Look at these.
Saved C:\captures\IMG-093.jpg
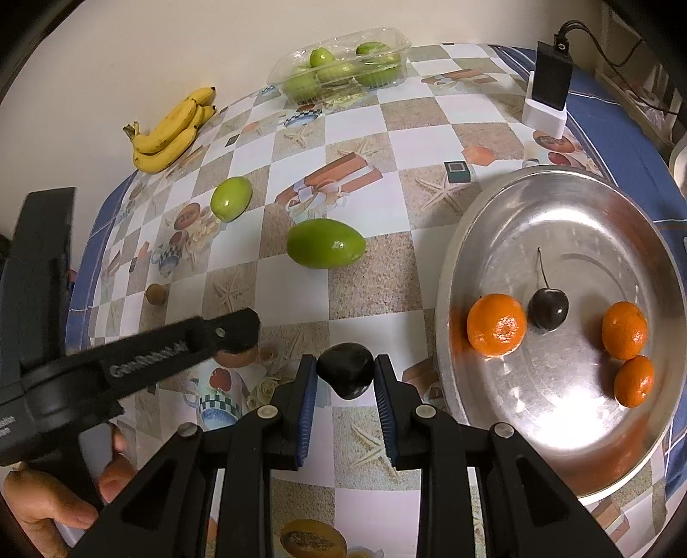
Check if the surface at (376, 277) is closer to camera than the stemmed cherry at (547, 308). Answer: No.
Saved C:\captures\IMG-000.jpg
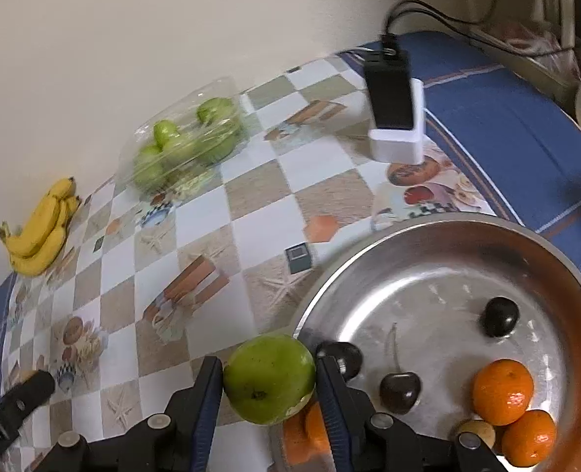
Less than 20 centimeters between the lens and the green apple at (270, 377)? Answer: Yes.
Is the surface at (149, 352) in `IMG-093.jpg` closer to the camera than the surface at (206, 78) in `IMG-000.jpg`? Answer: Yes.
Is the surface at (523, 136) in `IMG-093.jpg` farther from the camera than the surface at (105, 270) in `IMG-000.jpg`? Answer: No.
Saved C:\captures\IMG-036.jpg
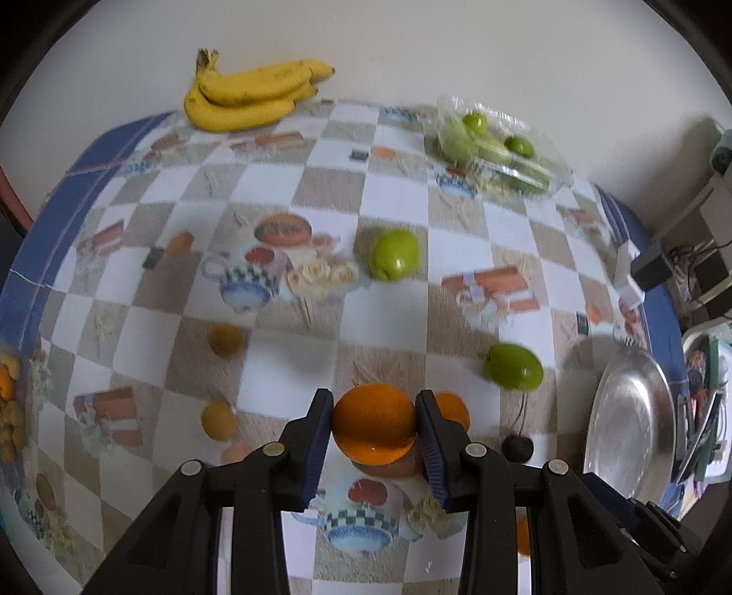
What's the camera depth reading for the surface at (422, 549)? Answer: 15.4 centimeters.
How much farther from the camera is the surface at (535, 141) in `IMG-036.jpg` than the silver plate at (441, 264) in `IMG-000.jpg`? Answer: 11.1 centimeters.
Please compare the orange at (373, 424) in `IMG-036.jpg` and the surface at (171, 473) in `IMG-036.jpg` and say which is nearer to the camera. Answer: The orange at (373, 424) in `IMG-036.jpg`.
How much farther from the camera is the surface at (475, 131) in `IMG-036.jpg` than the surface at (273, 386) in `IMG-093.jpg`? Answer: 11.7 centimeters.
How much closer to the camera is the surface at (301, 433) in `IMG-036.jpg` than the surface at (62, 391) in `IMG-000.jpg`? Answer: 18.4 centimeters.
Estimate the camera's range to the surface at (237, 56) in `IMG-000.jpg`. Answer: 40.2 centimeters.
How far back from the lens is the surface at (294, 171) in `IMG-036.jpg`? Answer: 26.1 centimeters.
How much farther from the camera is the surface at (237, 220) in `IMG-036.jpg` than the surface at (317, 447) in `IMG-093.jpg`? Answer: 6.9 centimeters.
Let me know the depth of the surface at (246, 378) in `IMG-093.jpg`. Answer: 19.4 centimeters.
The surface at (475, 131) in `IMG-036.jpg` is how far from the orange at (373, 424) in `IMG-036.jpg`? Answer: 38.8 centimeters.
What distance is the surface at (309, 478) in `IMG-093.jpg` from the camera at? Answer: 15.5 centimeters.
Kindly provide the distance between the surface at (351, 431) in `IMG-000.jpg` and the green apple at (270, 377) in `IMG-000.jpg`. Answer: 4.1 centimeters.
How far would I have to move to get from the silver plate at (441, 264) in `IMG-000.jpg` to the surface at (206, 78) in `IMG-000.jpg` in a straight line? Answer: 41.7 centimeters.
